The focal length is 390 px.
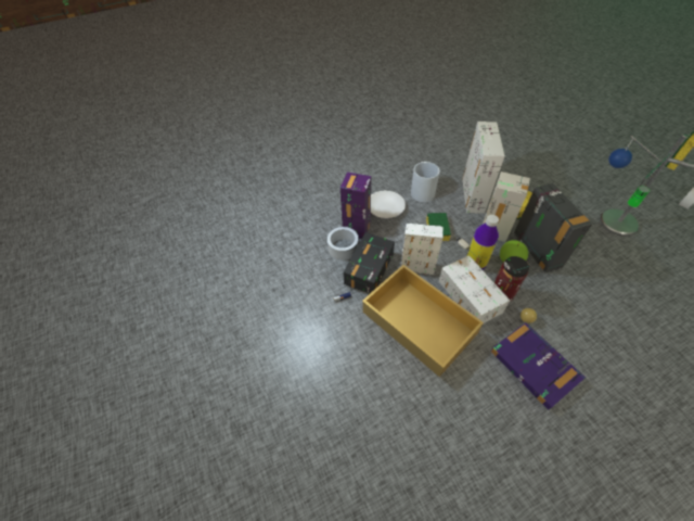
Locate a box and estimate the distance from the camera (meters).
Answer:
[551,227], 1.064 meters

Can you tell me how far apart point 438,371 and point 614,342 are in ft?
1.552

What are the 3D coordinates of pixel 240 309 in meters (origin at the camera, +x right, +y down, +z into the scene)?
(-0.301, 0.139, 1.096)

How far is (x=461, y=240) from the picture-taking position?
3.975 feet

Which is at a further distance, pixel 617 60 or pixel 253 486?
pixel 617 60

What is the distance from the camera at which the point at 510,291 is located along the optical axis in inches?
40.61

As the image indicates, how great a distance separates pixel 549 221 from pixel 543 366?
390mm

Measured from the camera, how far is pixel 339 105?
5.634ft

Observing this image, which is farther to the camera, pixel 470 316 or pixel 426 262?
pixel 426 262

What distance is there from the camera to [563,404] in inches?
35.89

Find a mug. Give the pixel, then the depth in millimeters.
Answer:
[424, 186], 1279 millimeters

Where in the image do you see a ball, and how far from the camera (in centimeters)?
(620,159), 111.0 centimeters

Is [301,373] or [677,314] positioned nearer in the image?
[301,373]

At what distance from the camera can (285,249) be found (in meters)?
1.226

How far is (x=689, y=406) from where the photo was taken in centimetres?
90.0

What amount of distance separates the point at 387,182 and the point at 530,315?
26.05 inches

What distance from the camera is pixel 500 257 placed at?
114.9 cm

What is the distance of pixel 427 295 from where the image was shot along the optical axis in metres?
1.091

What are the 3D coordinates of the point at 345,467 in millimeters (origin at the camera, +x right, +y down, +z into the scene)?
(-4, 449, 846)

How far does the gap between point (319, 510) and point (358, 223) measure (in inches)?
29.22
